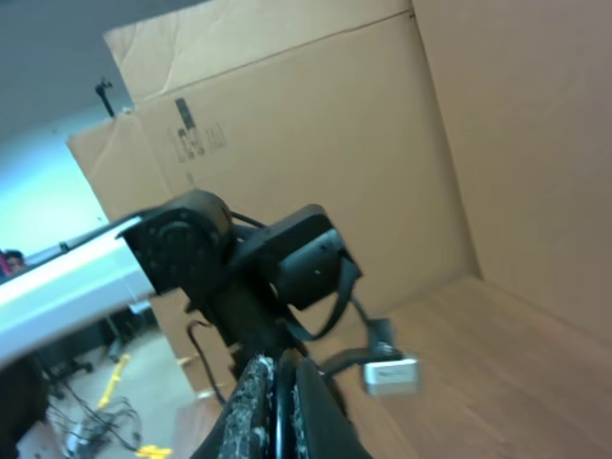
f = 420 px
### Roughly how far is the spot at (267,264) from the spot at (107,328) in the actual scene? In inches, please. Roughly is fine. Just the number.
154

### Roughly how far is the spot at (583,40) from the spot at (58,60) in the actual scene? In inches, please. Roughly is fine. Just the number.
141

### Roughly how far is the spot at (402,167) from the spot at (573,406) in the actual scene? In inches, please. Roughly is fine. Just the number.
24

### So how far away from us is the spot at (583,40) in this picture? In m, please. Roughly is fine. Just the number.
0.54

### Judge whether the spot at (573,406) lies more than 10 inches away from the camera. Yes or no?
yes

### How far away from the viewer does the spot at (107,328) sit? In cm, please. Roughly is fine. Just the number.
369

